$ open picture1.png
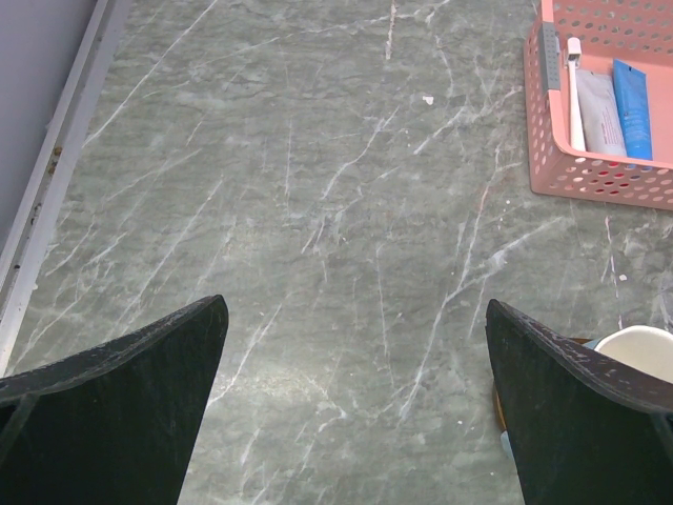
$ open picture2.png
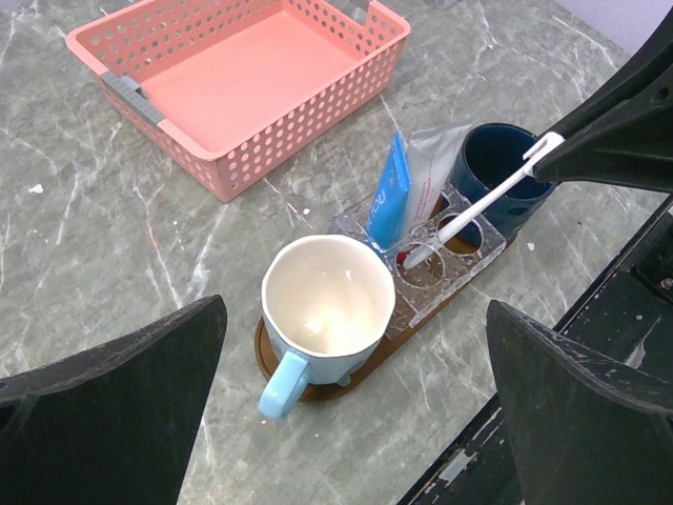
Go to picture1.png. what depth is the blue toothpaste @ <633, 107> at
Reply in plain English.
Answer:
The blue toothpaste @ <633, 107> sits about 44.3 cm away.
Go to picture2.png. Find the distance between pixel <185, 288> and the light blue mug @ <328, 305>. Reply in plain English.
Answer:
~16.9 cm
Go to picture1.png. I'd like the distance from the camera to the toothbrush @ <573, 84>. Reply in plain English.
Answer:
46.9 cm from the camera.
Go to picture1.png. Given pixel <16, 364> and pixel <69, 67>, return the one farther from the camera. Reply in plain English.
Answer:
Looks like pixel <69, 67>.
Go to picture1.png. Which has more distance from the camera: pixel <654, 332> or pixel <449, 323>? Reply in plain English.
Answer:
That's pixel <449, 323>.
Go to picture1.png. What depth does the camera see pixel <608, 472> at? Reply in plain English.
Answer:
Close to 6.9 cm.
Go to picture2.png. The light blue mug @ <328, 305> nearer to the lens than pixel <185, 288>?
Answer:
Yes.
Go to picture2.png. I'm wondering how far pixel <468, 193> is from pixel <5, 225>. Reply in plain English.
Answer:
~42.2 cm
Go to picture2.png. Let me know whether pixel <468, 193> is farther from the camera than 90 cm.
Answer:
No.
